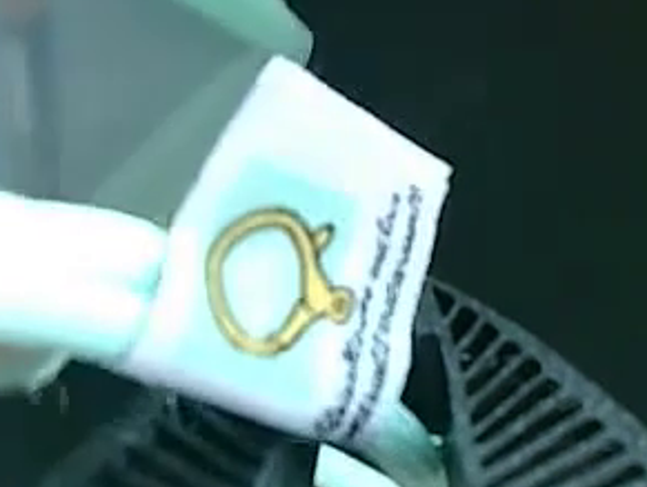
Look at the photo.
Work out how far pixel column 554, row 52 is from pixel column 628, row 236. Measure in inches. Number only. -> 2.6
How far does pixel column 530, row 196 sit from pixel column 614, row 132? Measure in inches. Number only. -> 1.4
What's the depth of pixel column 548, row 303 in this frame? Measure in inches. Number only. -> 11.6
Can you tell if pixel column 554, row 52 is more than 6 in away from the camera? Return a boolean. -> True
